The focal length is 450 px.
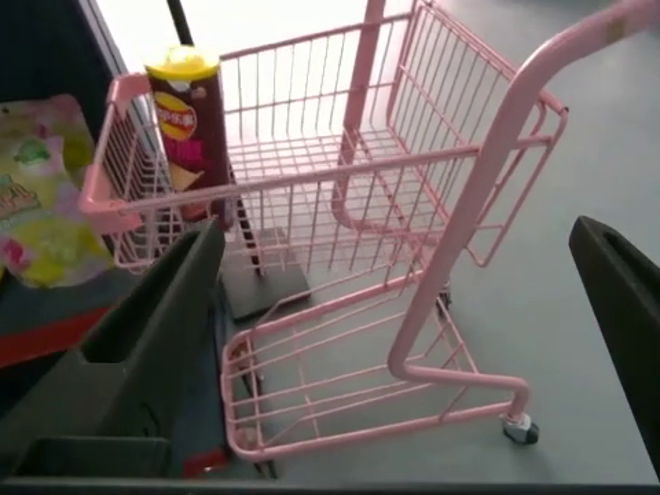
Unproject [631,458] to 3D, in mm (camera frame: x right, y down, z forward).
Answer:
(651, 456, 926)

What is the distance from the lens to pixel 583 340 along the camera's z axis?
3.709 ft

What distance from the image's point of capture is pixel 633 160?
5.391ft

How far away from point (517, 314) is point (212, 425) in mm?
818

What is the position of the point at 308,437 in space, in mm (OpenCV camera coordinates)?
(-43, 405, 959)

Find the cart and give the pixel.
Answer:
(334, 172)

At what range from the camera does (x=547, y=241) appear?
4.477 ft

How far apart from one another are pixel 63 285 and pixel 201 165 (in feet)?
1.04

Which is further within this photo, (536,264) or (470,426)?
(536,264)

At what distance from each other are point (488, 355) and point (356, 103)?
2.408ft

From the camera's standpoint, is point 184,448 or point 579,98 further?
point 579,98

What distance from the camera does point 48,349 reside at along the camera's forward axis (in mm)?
636

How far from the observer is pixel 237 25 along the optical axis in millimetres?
2782

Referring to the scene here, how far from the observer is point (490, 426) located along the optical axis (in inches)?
39.41

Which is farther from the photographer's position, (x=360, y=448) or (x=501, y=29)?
(x=501, y=29)

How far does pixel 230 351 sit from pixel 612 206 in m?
1.33

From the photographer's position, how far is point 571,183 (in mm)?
1563

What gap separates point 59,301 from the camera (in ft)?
2.11
